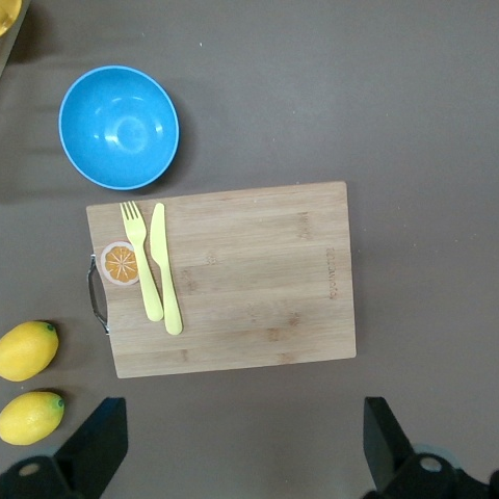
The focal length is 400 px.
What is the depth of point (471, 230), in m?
0.531
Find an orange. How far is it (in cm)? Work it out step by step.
Position in the image: (119, 260)
Edges: (119, 241), (119, 284)
Size in the image = 284 - 241 = 43 px
Physical size ≈ 5.6 cm
Distance = focal length · physical size / size in the image = 400 · 5.6 / 43 = 52.1 cm
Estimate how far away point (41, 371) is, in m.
0.561
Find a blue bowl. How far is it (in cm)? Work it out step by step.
Position in the image: (116, 120)
Edges: (118, 66), (118, 189)
Size in the image = 189 - 66 = 123 px
Physical size ≈ 13.6 cm
Distance = focal length · physical size / size in the image = 400 · 13.6 / 123 = 44.2 cm
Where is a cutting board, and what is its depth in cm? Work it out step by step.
Position in the image: (262, 255)
Edges: (104, 291), (350, 269)
Size in the image = √((350 - 104)² + (291 - 269)²) = 247 px
Physical size ≈ 32.3 cm
Distance = focal length · physical size / size in the image = 400 · 32.3 / 247 = 52.3 cm
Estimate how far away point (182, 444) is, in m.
0.584
